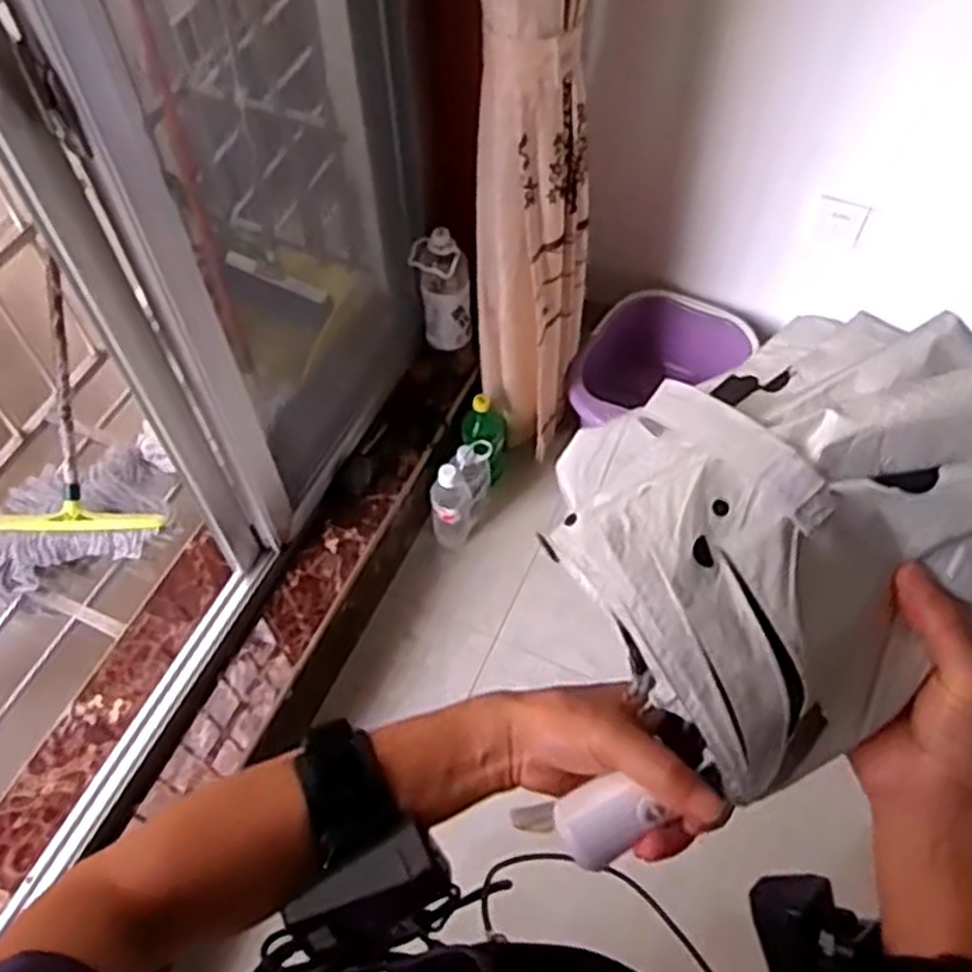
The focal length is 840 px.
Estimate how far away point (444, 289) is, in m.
1.44
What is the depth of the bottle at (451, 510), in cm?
157.3
